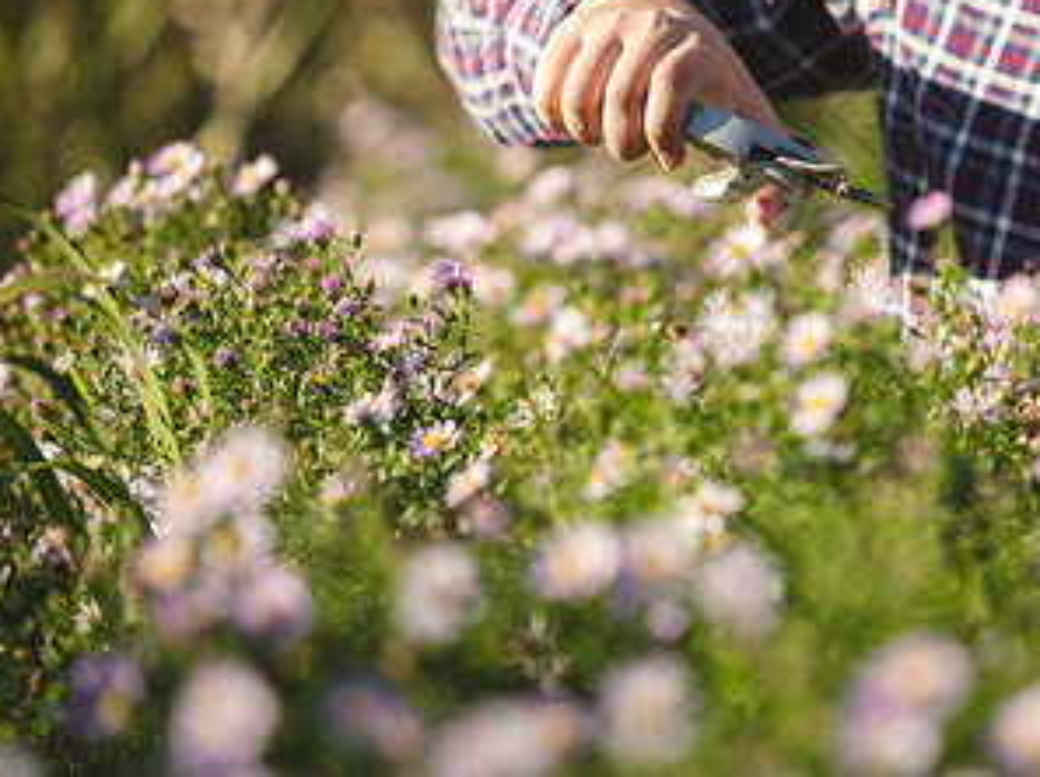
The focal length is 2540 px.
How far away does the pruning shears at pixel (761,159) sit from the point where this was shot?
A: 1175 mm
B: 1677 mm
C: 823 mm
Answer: A: 1175 mm
